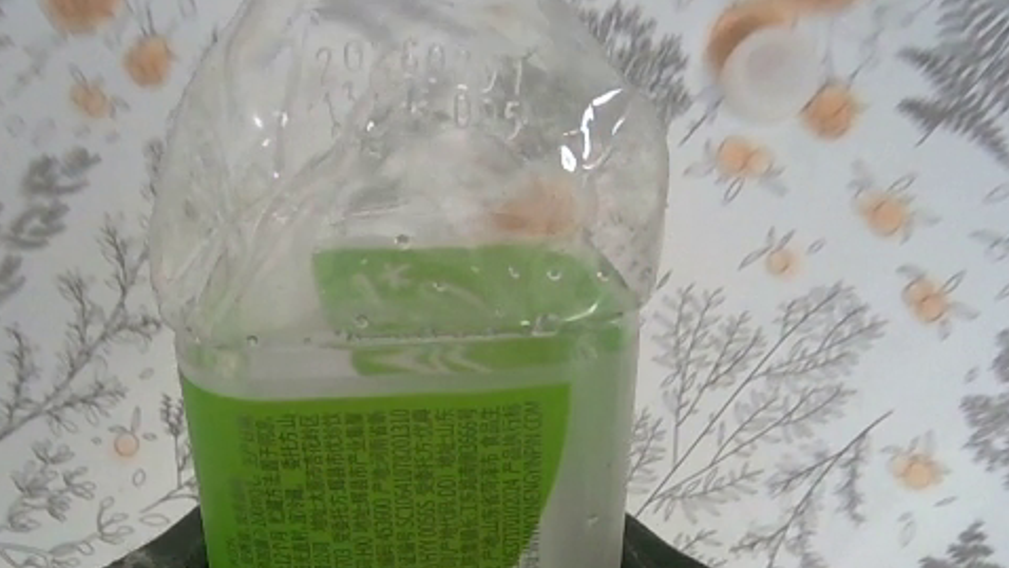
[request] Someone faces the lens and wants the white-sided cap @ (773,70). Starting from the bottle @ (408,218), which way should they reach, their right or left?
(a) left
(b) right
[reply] a
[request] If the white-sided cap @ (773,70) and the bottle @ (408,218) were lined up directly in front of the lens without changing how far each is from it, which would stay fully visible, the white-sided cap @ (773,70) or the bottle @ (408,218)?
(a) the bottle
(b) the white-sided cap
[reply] a
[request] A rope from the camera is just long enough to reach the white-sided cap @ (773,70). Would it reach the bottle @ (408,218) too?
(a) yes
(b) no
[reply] a
